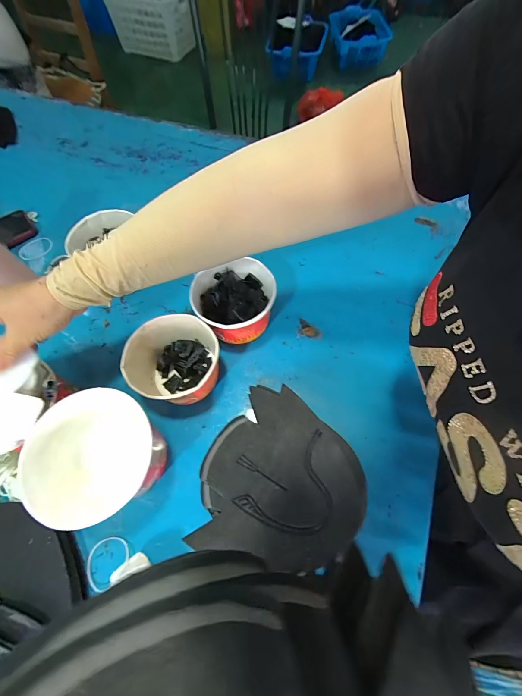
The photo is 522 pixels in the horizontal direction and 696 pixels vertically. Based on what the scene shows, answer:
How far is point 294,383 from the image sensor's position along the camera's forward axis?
431 mm

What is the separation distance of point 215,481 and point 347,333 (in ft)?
0.973

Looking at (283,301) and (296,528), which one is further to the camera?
(283,301)

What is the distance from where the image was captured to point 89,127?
2.245 ft

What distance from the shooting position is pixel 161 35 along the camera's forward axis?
1927mm

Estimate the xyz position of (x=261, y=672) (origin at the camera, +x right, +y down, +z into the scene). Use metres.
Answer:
(0.000, 0.108, 0.094)

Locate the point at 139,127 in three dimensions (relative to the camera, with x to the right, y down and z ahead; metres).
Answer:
(-0.292, -0.527, 0.684)

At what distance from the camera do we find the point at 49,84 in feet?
3.855

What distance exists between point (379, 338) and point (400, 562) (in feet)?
0.969

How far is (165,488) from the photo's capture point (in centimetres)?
37.9

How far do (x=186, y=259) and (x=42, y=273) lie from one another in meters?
0.399

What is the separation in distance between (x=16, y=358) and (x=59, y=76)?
1483mm

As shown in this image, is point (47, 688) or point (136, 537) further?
point (136, 537)

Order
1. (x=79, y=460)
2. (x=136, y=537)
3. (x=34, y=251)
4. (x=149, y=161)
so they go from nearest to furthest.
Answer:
(x=79, y=460) < (x=136, y=537) < (x=34, y=251) < (x=149, y=161)

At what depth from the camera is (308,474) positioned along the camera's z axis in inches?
13.49

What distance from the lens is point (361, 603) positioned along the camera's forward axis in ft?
0.427

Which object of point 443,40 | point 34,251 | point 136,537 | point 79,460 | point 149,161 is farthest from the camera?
point 149,161

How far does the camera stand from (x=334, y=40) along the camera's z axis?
1.848m

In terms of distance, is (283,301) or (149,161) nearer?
(283,301)

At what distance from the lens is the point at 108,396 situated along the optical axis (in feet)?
1.065

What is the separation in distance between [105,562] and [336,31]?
284.8 cm

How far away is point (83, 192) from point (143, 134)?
0.208 meters

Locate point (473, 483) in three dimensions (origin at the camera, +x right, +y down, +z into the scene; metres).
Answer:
(0.150, 0.095, 0.201)
